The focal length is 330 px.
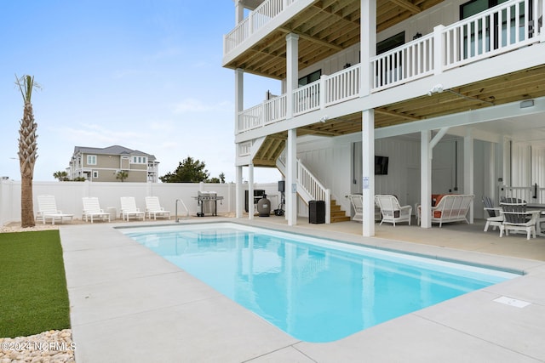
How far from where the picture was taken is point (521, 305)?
3277 millimetres

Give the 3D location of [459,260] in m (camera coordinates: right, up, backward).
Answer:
(3.00, -1.27, -5.29)

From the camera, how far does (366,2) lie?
7891 mm

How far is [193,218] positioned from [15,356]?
11339mm

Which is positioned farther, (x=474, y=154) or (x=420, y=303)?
(x=474, y=154)

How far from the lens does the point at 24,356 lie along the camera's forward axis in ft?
7.53

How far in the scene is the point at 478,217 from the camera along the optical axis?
12867 millimetres

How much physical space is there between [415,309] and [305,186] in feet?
27.6

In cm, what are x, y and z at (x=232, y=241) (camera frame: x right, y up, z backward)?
(-109, -164, -892)

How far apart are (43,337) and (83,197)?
12.0 metres

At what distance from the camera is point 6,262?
5285 millimetres

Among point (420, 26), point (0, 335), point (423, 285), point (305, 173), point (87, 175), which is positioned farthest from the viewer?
point (87, 175)

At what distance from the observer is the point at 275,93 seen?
14469 mm

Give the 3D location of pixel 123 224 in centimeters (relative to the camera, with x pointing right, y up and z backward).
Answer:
(-492, -143, -1085)

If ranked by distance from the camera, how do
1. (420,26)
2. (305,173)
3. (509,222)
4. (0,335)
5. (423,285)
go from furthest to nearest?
1. (305,173)
2. (420,26)
3. (509,222)
4. (423,285)
5. (0,335)

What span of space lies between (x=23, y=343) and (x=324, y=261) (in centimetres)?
493

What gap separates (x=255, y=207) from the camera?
16.5 meters

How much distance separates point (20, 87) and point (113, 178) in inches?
1303

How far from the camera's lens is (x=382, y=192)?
1340 cm

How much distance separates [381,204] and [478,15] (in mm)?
5900

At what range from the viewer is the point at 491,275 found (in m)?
4.88

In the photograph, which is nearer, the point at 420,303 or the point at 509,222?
the point at 420,303

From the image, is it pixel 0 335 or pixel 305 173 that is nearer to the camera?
pixel 0 335
